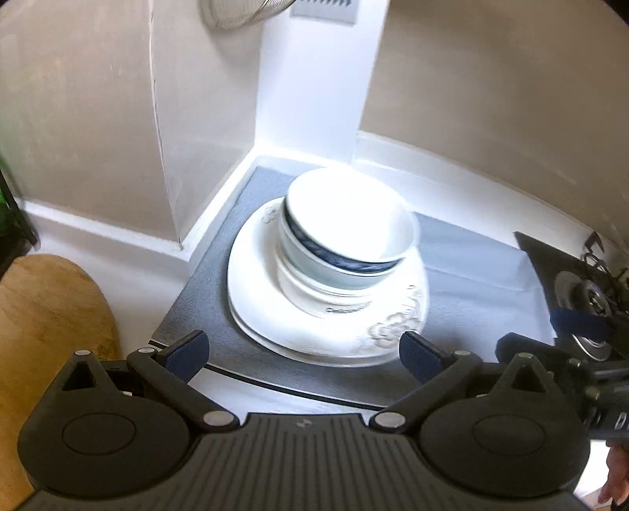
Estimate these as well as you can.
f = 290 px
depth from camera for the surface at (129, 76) 14.7 cm
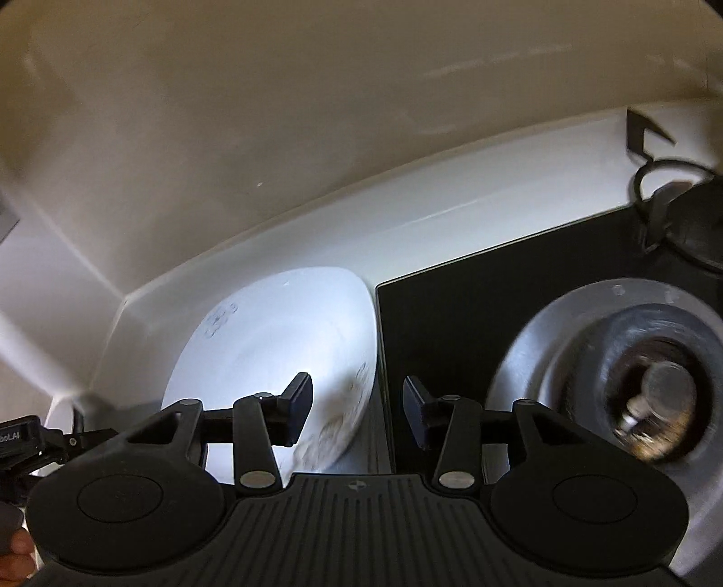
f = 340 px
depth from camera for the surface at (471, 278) 24.8 cm
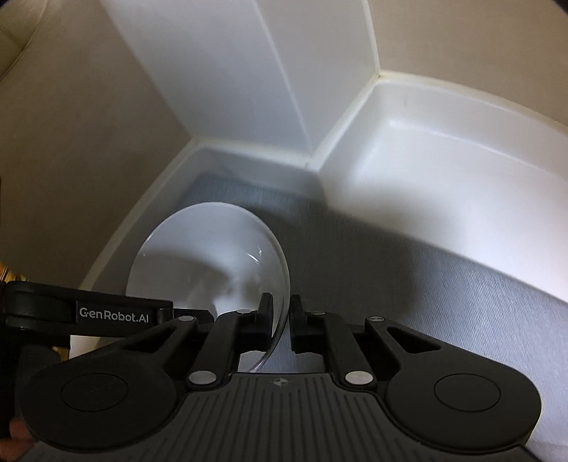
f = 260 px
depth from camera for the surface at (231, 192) 22.1 cm
